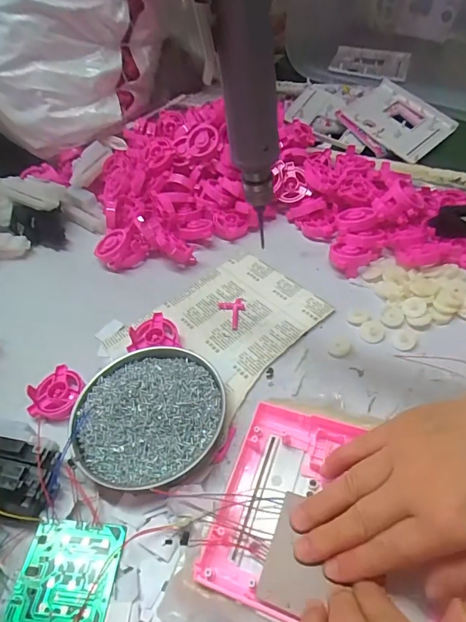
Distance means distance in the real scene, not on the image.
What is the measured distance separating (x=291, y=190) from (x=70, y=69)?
365mm

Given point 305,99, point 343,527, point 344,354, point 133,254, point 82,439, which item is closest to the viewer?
point 343,527

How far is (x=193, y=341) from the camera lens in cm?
44.5

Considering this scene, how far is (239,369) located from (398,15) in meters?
0.91

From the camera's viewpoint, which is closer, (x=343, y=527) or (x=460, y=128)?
(x=343, y=527)

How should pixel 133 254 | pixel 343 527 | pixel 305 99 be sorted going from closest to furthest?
pixel 343 527, pixel 133 254, pixel 305 99

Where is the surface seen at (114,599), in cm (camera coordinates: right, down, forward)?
(-8.3, 20.2, 29.4)

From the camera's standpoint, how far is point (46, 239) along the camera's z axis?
580 mm

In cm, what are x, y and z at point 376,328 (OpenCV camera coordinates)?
(14.6, 1.8, 42.5)

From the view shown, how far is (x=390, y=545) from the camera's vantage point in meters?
0.24

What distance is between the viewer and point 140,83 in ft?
2.22

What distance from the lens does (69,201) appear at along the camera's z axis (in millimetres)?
616

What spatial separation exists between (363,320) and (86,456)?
293mm

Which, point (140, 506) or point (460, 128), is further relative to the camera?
point (460, 128)

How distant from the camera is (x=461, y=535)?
214 mm

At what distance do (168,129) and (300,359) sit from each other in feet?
1.43

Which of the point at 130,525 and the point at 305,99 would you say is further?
the point at 305,99

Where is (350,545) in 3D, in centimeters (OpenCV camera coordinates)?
(7.0, 14.1, 25.2)

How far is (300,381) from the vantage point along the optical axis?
1.312 feet

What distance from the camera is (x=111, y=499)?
345mm

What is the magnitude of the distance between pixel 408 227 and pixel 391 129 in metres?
0.23

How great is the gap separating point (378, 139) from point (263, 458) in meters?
0.52

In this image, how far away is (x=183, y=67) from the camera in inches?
30.77
